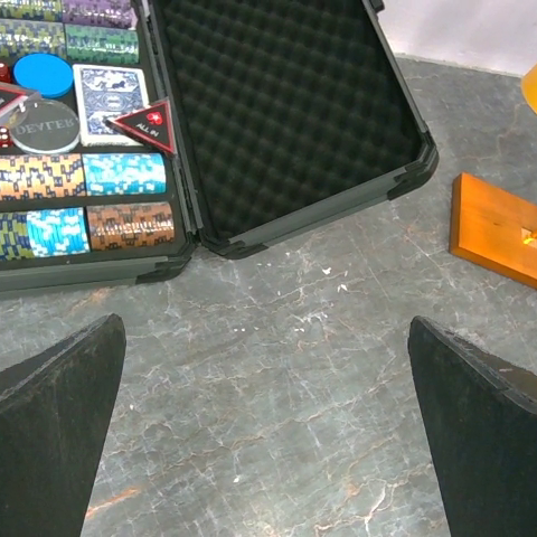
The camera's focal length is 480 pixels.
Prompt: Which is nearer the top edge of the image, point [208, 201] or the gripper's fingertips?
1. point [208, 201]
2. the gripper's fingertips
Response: 1.

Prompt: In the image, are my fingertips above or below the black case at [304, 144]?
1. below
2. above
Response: 1.

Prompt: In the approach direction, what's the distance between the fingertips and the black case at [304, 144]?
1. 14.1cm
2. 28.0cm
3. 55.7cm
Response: 2.

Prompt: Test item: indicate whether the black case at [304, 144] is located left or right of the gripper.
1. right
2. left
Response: 1.

